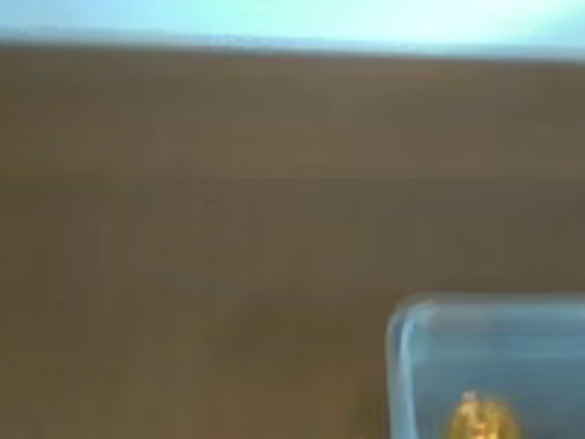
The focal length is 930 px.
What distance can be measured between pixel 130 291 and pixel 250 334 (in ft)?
0.266

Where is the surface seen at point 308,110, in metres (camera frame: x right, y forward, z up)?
(0.013, 0.706, 0.083)

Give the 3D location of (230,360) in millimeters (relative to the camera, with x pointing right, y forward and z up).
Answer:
(-35, 555, -82)

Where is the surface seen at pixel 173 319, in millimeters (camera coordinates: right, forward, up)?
(-71, 573, -60)

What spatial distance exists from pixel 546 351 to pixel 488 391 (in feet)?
0.131

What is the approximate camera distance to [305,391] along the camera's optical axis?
0.541 m

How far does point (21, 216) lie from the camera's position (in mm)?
625

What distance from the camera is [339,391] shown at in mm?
541

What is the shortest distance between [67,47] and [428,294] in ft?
1.177

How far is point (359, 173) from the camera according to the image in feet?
2.171

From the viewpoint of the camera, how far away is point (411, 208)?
0.642 m

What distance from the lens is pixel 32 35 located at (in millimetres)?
752

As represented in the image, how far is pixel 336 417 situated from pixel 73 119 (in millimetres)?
307

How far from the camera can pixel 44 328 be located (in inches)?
22.24

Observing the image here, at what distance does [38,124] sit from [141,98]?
0.254 ft

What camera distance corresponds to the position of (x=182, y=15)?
2.418 ft

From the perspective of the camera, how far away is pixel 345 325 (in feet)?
1.881
